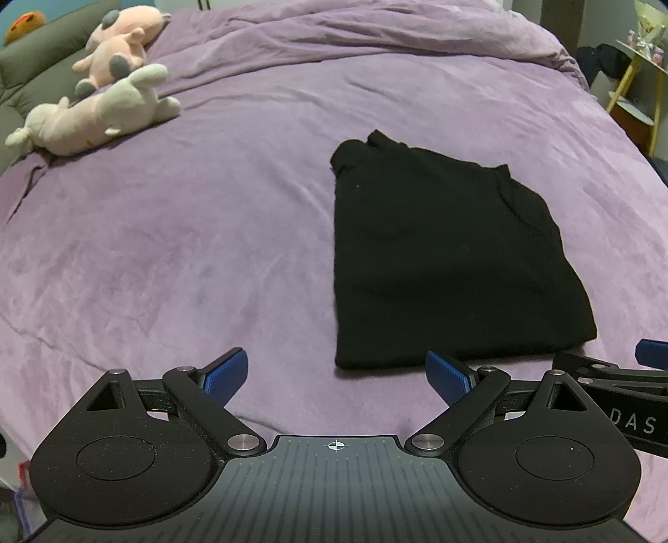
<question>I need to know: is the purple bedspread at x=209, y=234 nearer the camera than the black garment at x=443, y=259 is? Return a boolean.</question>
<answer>false</answer>
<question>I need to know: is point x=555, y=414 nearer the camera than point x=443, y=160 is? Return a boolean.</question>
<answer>true</answer>
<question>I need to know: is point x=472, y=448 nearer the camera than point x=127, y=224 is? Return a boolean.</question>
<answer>true</answer>
